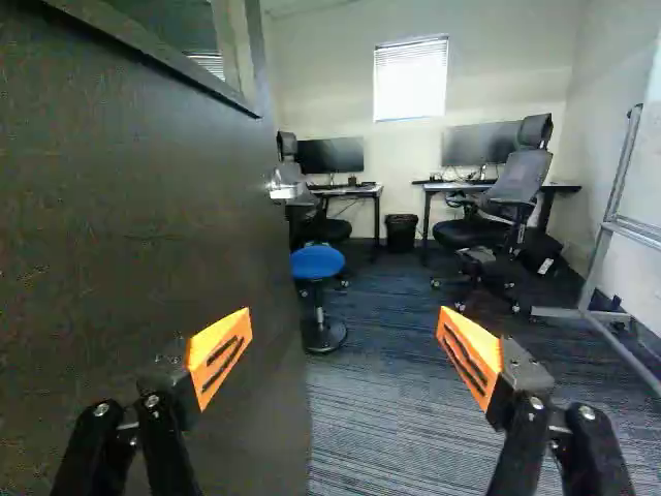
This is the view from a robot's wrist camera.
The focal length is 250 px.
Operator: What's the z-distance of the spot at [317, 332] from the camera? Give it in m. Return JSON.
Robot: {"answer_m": 1.521}
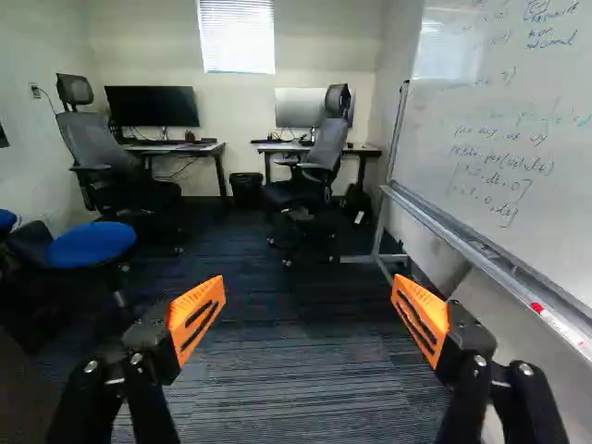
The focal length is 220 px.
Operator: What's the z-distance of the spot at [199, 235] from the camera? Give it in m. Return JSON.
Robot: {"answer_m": 2.135}
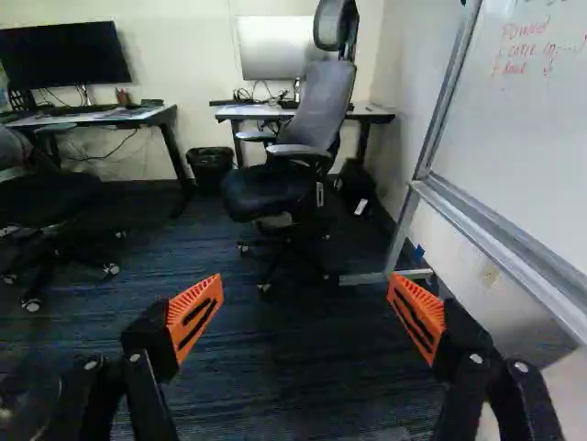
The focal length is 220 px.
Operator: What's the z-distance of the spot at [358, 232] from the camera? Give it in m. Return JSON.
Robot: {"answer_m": 1.660}
